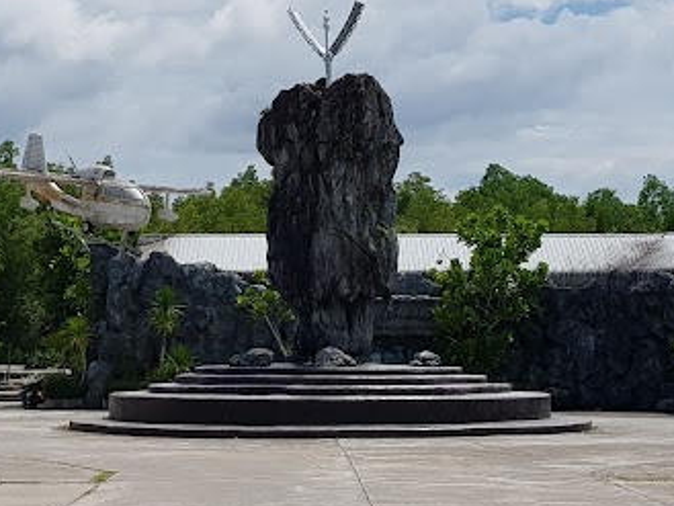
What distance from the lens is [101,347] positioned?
55915 millimetres

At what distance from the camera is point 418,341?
58.5 meters

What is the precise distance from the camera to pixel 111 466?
23.5m

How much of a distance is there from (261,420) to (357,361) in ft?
21.6

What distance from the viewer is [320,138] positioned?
3717cm

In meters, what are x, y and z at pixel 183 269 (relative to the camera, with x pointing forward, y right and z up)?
(56.23, -5.44, -0.58)

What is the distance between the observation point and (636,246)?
62.9 m

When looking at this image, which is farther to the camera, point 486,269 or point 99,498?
point 486,269

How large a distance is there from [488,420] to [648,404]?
876 inches

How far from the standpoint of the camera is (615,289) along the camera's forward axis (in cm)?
5443

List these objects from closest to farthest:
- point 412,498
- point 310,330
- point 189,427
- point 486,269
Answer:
point 412,498 < point 189,427 < point 310,330 < point 486,269

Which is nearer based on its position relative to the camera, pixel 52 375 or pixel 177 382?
pixel 177 382

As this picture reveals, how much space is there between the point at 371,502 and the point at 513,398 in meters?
16.8

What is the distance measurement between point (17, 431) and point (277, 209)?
27.1 feet

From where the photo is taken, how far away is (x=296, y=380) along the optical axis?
34.1 metres

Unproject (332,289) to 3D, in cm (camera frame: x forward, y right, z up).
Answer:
(3752, -10, -87)

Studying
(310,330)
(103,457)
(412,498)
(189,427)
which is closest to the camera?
(412,498)

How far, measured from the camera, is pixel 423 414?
1256 inches

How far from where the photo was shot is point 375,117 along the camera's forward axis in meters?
37.1

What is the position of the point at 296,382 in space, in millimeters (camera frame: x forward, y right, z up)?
(34020, -880, -2772)

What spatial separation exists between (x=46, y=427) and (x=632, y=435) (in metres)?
13.5

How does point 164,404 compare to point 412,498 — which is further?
point 164,404

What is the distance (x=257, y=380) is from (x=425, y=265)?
29708 millimetres
